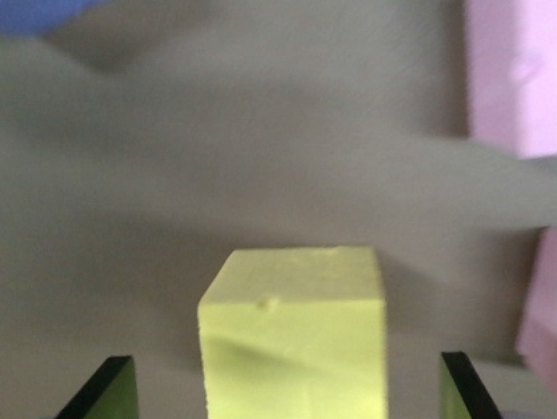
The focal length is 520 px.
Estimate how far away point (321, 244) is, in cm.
22.9
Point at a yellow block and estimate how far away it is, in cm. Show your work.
Pixel: (293, 350)
Endpoints: (202, 354), (386, 351)
Size in pixels = √((386 − 202)² + (354 − 351)²) = 184 px
Actual size ≈ 6.3 cm
Distance = focal length × actual size / size in pixels = 520 × 6.3 / 184 = 17.8 cm
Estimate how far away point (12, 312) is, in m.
0.238
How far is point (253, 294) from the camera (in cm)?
18.2
